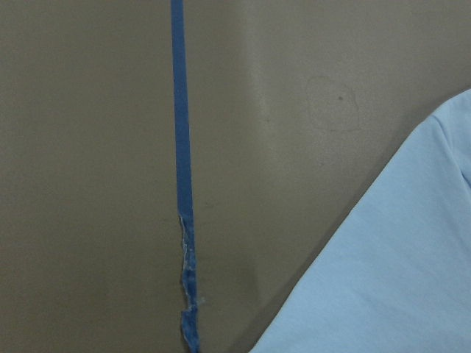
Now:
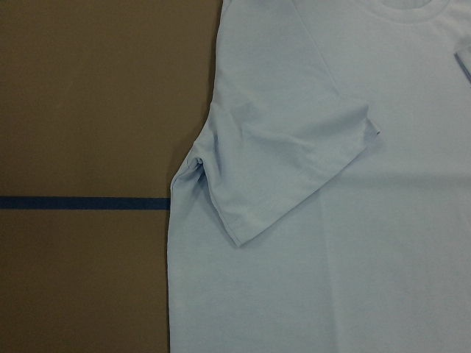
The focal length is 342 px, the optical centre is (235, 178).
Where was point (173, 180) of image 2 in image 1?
out of view
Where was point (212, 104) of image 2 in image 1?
out of view
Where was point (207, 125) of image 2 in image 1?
out of view
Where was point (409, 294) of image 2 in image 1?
out of view
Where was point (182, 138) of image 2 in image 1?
out of view
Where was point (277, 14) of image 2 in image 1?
out of view
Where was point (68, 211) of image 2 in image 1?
out of view
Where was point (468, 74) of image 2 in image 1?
out of view
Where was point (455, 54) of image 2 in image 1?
out of view
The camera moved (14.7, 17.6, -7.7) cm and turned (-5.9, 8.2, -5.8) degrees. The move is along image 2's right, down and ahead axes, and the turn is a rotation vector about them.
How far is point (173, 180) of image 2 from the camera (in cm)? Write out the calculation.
Same point in image 1: out of view, so can't triangulate
Estimated depth ≈ 28.5 cm
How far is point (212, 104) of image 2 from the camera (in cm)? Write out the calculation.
Same point in image 1: out of view, so can't triangulate
Estimated depth ≈ 31.6 cm
